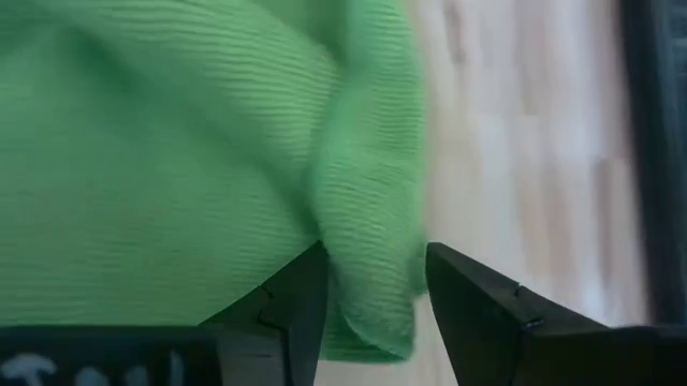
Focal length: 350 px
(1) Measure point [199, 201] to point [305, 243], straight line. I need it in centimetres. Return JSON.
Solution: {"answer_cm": 3.5}
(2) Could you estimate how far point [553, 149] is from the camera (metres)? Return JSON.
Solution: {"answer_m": 0.184}
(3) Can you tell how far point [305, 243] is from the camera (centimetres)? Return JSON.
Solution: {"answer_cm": 11.2}
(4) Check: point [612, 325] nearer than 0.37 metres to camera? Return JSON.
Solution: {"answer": true}
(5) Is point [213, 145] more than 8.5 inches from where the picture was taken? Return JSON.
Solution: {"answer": false}
